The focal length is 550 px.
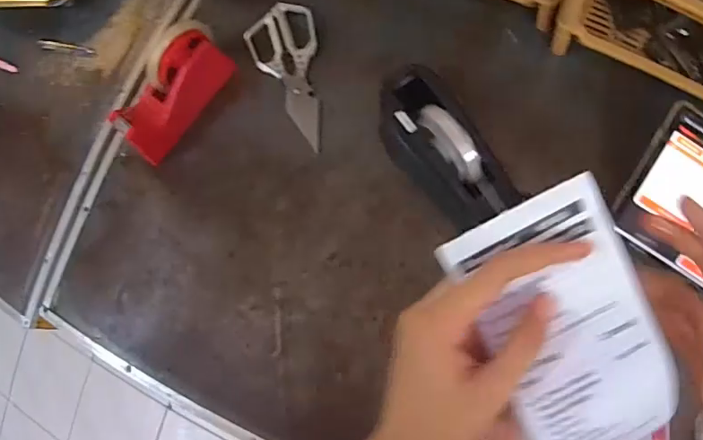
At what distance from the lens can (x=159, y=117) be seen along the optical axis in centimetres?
62.9

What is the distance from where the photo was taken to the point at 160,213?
0.647m

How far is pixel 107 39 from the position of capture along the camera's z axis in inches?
29.16

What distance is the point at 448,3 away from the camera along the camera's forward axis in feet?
2.154

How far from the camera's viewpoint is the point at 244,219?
627 millimetres

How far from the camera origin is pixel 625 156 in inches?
24.57

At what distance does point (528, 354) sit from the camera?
0.775ft

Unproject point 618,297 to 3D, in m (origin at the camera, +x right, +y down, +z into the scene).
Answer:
(0.127, 0.036, 0.239)

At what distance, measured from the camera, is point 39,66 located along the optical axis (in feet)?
2.519

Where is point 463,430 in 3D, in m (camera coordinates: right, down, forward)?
(0.050, 0.096, 0.236)

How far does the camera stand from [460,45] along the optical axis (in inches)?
25.50

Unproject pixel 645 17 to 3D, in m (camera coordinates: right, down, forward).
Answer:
(0.352, -0.261, 0.580)
